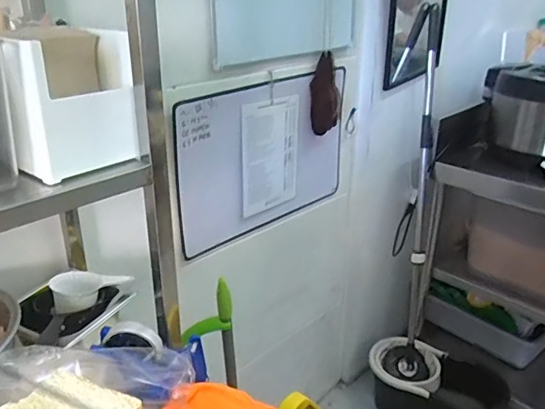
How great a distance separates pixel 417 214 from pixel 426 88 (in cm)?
42.6

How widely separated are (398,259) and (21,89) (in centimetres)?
146.8

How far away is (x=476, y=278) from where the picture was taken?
1658mm

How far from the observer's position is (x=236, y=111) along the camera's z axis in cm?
111.6

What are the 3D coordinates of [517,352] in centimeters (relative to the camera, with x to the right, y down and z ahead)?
(84.5, 51.0, 174.8)

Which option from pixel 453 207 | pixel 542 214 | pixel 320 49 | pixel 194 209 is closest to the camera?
pixel 194 209

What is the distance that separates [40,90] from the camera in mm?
489

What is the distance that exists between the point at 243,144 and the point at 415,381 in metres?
1.046

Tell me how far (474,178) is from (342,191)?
0.383 meters

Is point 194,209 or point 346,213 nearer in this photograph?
point 194,209

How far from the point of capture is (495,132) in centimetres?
161.9

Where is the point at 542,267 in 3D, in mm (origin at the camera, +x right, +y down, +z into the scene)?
(797, 185, 1503)

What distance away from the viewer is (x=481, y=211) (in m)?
1.548

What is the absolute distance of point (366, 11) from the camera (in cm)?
130.9

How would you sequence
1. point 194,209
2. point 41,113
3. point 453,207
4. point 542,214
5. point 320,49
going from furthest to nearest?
point 453,207 → point 542,214 → point 320,49 → point 194,209 → point 41,113

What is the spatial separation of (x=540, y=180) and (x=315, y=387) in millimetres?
1002

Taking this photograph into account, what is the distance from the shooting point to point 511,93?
1523mm

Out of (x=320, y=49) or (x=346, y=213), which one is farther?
(x=346, y=213)

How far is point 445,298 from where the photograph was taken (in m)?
1.911

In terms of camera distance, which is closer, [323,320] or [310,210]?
[310,210]

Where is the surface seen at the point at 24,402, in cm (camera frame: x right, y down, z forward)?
(-19.9, 15.9, 38.2)

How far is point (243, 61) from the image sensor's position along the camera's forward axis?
1069mm

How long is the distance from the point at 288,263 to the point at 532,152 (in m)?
0.790
